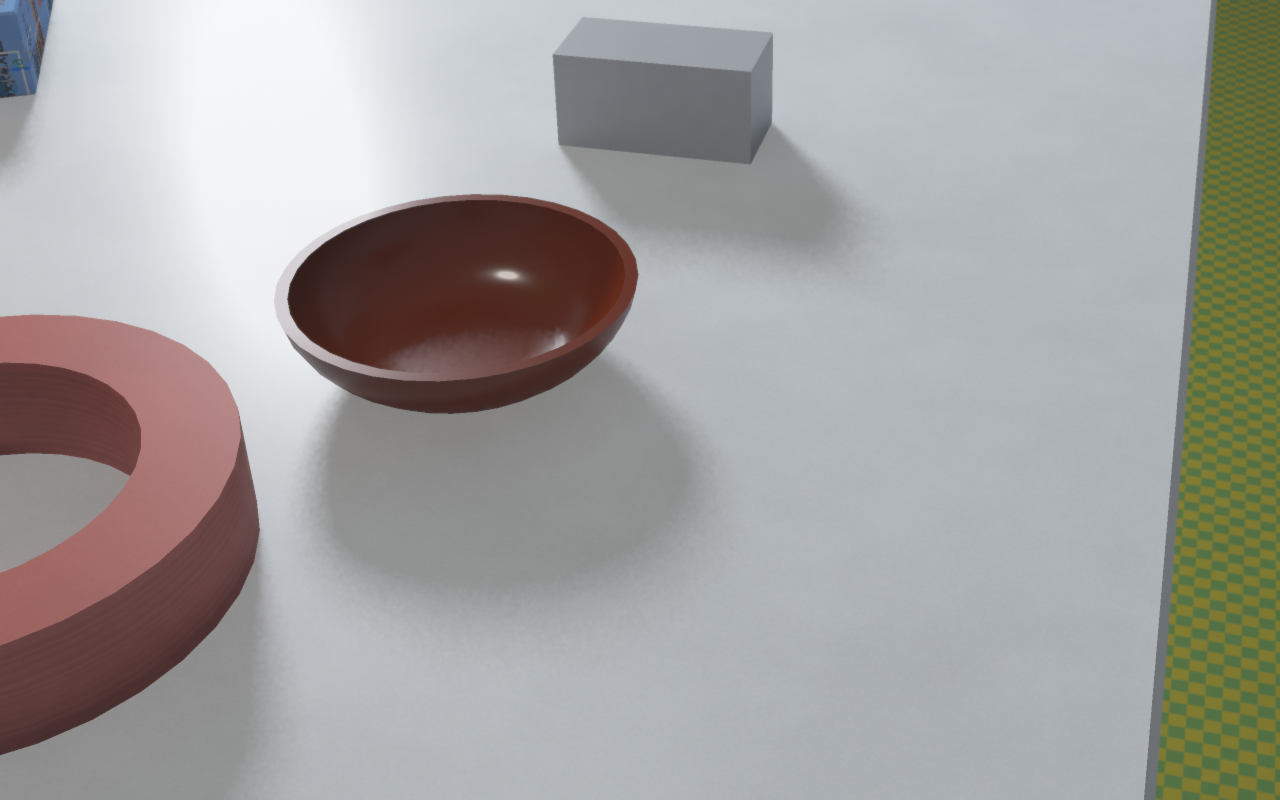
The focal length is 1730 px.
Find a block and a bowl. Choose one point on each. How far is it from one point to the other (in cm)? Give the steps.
Block: at (664, 89), depth ~ 47.8 cm
Bowl: at (457, 300), depth ~ 42.1 cm
Gap in the image plane ~ 8.0 cm
Depth gap = 47.8 - 42.1 = 5.7 cm
Straight-line distance = sqrt(gap in the image plane**2 + depth gap**2) = sqrt(8.0**2 + 5.7**2) = 9.8 cm
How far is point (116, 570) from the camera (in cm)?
30.9
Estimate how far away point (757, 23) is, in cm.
56.6
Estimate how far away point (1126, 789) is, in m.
0.29
